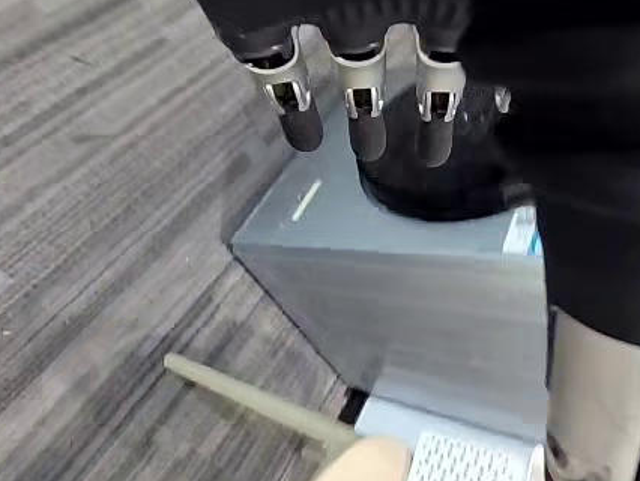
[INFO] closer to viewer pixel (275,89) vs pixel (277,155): pixel (275,89)
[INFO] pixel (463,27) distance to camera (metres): 0.06
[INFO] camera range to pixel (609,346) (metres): 0.06
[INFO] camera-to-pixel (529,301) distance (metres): 0.47
